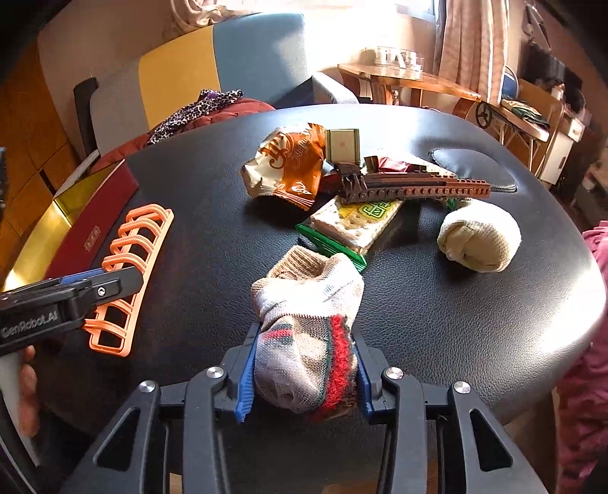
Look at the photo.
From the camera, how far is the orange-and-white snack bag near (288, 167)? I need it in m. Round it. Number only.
0.20
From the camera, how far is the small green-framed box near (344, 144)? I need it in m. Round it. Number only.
0.18
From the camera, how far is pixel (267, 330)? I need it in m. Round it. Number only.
0.10
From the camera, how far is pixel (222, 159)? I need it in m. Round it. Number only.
0.29
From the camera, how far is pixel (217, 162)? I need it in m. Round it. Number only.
0.29
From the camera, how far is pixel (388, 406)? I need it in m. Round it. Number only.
0.06
